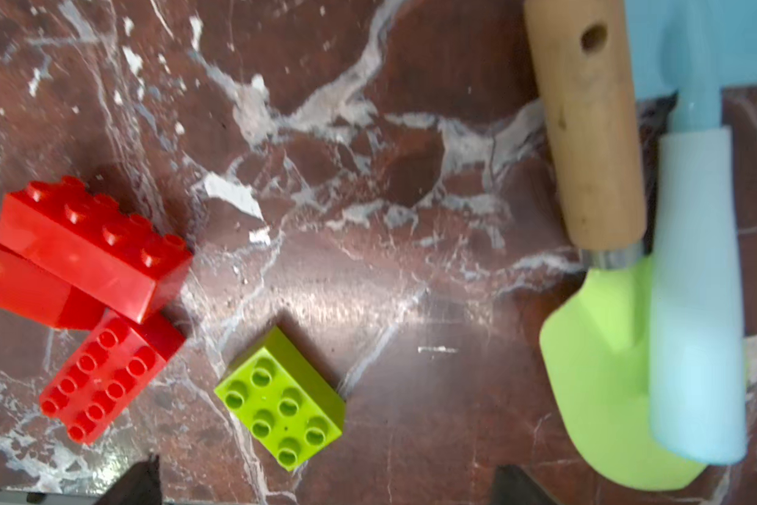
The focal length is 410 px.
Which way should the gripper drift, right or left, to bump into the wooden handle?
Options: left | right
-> right
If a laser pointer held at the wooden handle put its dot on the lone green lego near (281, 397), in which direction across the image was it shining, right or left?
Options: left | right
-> left
